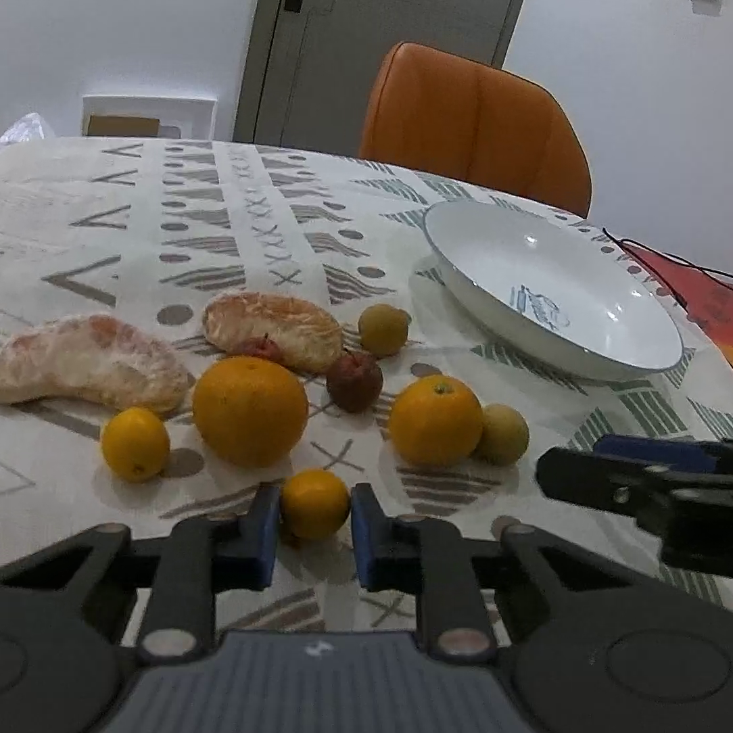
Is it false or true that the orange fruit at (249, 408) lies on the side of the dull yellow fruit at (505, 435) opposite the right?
true
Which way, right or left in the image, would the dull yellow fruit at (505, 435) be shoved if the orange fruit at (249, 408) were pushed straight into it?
right
